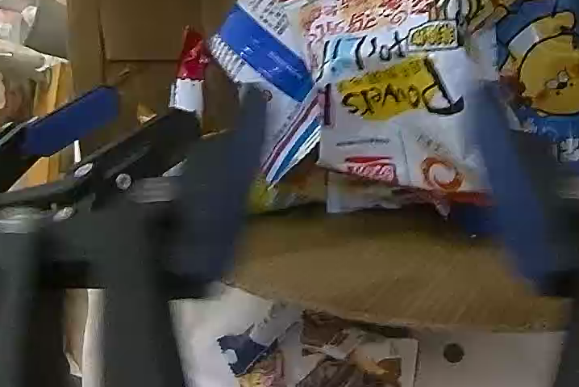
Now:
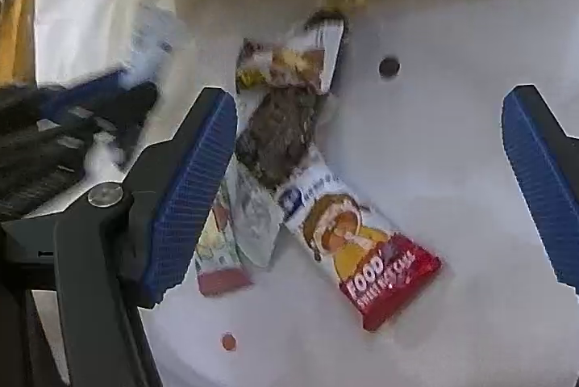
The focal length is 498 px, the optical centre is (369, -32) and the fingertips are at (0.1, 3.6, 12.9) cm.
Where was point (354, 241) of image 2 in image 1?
out of view
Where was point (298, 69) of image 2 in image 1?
[375, 372]
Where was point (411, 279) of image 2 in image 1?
out of view
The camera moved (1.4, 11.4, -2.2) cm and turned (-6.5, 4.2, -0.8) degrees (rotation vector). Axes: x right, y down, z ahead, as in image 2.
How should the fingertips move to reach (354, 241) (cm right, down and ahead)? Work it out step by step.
Match in image 1: out of view, so can't triangulate
Depth by eye ≈ 18.6 cm
Right of the camera ≈ -0.6 cm
Down from the camera ≈ 11.4 cm
Offset = (right, down, depth) - fingertips = (-0.6, 11.4, 18.6) - (0.1, 3.6, 12.9) = (-0.7, 7.8, 5.7) cm
Is that point where the fingertips would close? no
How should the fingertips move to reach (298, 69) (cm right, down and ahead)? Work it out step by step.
Match in image 1: (375, 372)
Lens distortion: too large to triangulate
Depth by eye ≈ 20.6 cm
Right of the camera = (x - centre x) · depth / focal length = (298 - 369) · 20.6 / 498 = -2.9 cm
Down from the camera = (y - centre y) · depth / focal length = (69 - (-32)) · 20.6 / 498 = 4.2 cm
Offset = (right, down, depth) - fingertips = (-2.9, 4.2, 20.6) - (0.1, 3.6, 12.9) = (-3.0, 0.6, 7.7) cm
Is that point where the fingertips would close? no
